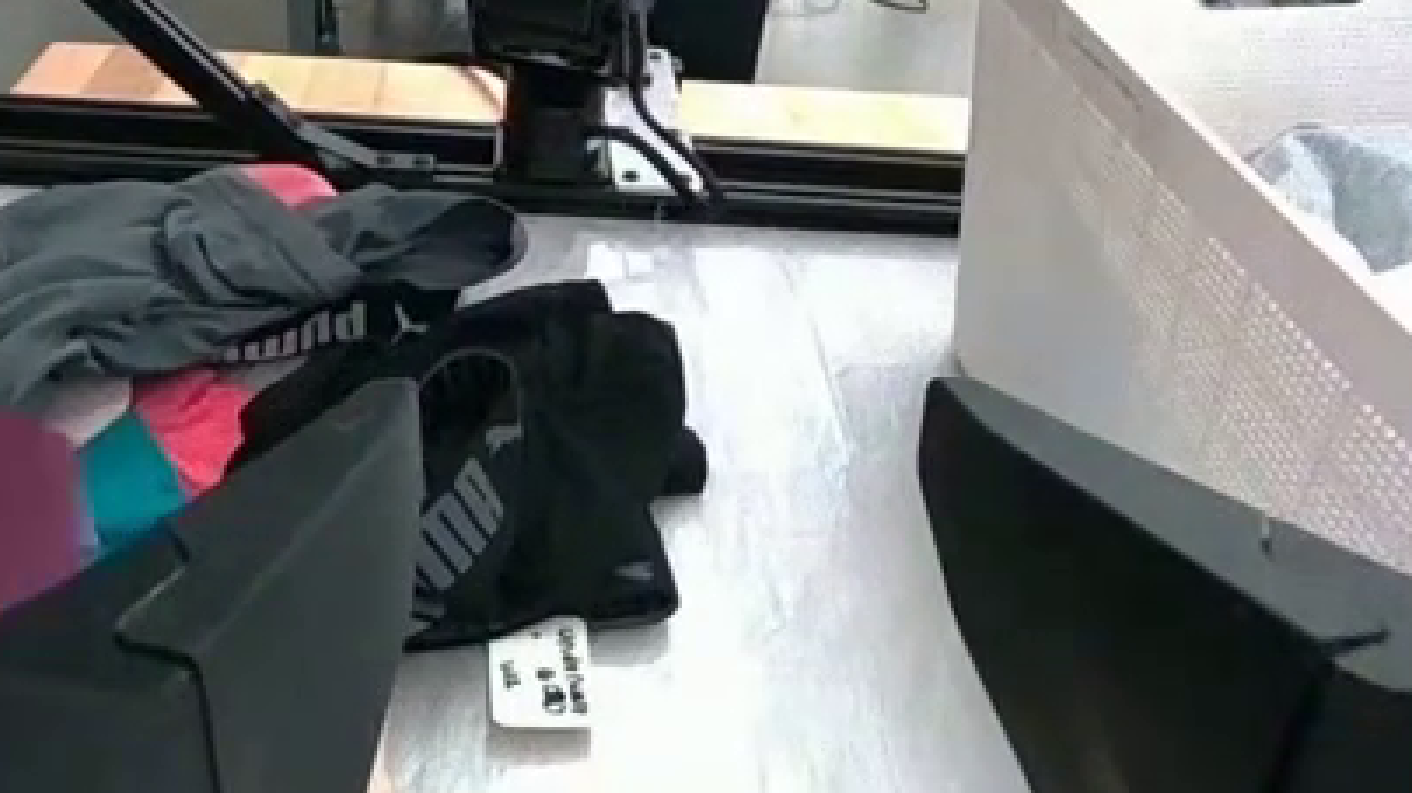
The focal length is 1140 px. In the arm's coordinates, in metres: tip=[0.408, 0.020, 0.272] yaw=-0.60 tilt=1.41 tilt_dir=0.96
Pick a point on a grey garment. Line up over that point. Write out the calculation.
Grey garment: at (117, 281)
Where the gripper would land: below the image
Offset right in the image ≈ -0.183 m
Offset up in the image ≈ 0.311 m
Image right, in the arm's axes = (cos(yaw), sin(yaw)) = (cos(-0.60), sin(-0.60)) = (0.825, -0.565)
Image up, in the arm's axes = (-sin(yaw), cos(yaw)) = (0.565, 0.825)
Move = offset right × image right + offset up × image up = -0.183 × (0.825, -0.565) + 0.311 × (0.565, 0.825) = (0.025, 0.360) m
New position = tip + move = (0.408, 0.020) + (0.025, 0.360) = (0.433, 0.380) m
Distance to move = √(0.025² + 0.360²) = 0.361 m
Lined up already (within 0.02 m)? 0.361 ≥ 0.02, so no
